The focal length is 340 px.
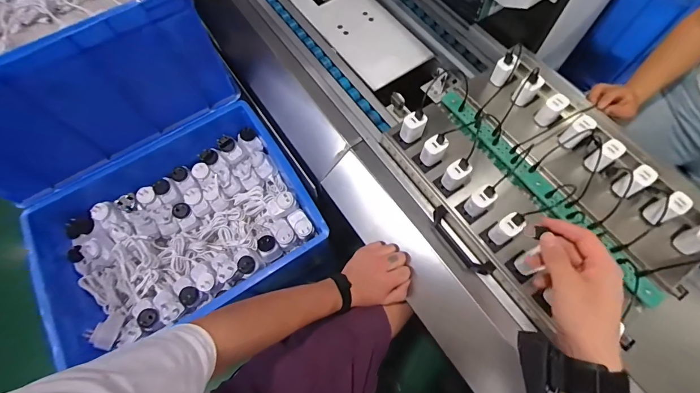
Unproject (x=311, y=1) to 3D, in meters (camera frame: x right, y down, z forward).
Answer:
(-0.102, -0.511, 0.883)

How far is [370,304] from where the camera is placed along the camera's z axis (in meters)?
0.593

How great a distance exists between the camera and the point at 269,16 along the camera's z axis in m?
0.816

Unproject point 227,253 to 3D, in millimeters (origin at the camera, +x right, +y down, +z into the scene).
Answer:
(-277, 129, 759)

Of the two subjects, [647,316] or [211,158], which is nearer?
[647,316]

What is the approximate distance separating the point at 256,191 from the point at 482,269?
0.512m

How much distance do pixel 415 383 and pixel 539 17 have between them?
40.33 inches

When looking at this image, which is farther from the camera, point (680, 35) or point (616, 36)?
point (616, 36)

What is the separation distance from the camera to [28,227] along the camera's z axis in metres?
0.689

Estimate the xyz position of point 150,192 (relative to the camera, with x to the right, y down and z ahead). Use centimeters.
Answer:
(-46.9, -0.9, 79.2)

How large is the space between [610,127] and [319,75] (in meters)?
0.571

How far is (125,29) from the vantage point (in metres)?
0.568

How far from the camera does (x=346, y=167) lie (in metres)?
0.670

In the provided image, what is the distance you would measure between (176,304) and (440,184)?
0.582 meters

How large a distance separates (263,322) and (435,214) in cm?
33.1

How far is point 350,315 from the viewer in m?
0.591

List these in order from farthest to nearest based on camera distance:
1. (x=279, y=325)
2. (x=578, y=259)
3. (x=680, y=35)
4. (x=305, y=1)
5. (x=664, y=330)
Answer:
(x=305, y=1) → (x=680, y=35) → (x=664, y=330) → (x=279, y=325) → (x=578, y=259)

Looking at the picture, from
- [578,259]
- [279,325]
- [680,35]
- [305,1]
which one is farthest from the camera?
[305,1]

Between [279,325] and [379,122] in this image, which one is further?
[379,122]

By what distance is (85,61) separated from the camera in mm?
604

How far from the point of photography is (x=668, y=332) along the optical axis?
1.910 feet

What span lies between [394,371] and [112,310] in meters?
0.775

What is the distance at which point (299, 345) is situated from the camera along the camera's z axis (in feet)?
1.872
